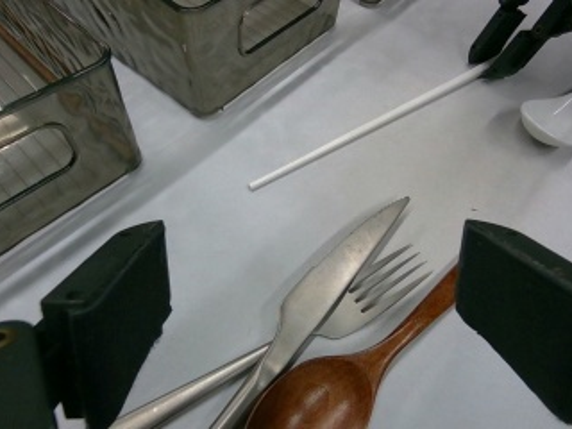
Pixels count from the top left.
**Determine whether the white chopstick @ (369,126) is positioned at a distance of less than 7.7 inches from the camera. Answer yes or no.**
No.

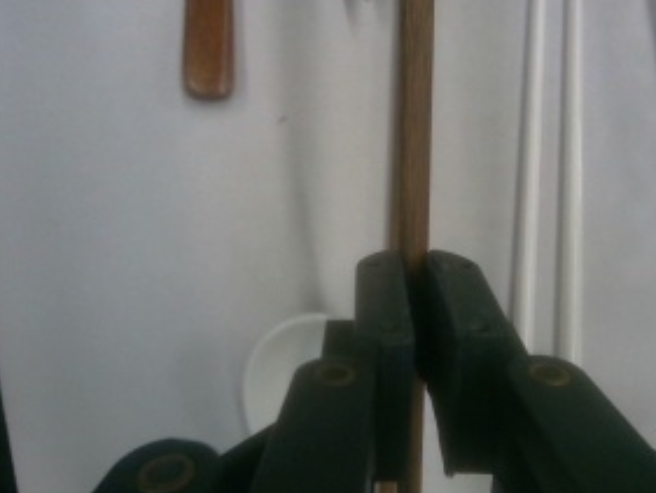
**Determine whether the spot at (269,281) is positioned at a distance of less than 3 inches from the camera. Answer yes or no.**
No.

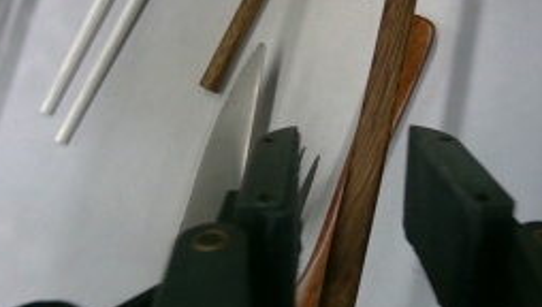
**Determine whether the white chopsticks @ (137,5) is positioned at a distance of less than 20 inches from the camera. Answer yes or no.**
Yes.

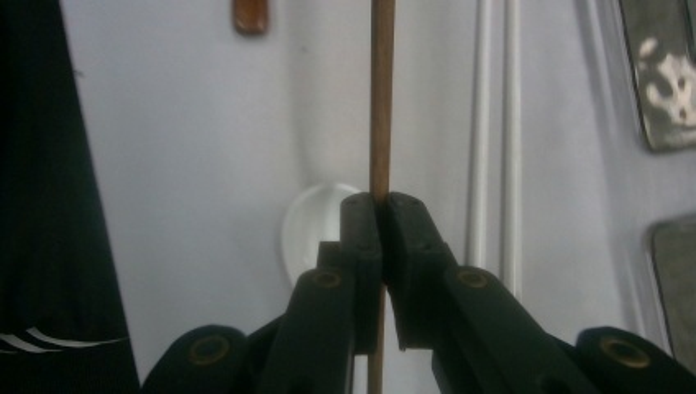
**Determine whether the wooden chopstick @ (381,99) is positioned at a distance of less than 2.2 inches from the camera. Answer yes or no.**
No.

